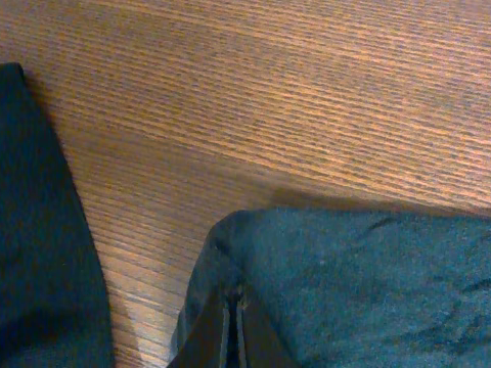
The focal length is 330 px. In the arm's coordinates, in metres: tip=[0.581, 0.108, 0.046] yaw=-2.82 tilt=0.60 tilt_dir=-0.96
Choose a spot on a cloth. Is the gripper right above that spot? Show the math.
Cloth: pixel (9, 305)
Where the gripper would land: (254, 278)
Offset right in the picture ≈ -0.106 m
Offset up in the picture ≈ -0.014 m
Picture right, in the arm's axes = (cos(yaw), sin(yaw)) = (cos(-2.82), sin(-2.82)) = (-0.949, -0.316)
Picture up, in the arm's axes = (-sin(yaw), cos(yaw)) = (0.316, -0.949)
Move = offset right * picture right + offset up * picture up = -0.106 * (-0.949, -0.316) + (-0.014) * (0.316, -0.949) = (0.096, 0.047) m
New position = tip + move = (0.581, 0.108) + (0.096, 0.047) = (0.677, 0.155) m
Distance to move = sqrt(0.096^2 + 0.047^2) = 0.107 m
Lined up (within 0.02 m)? 0.107 >= 0.02, so no
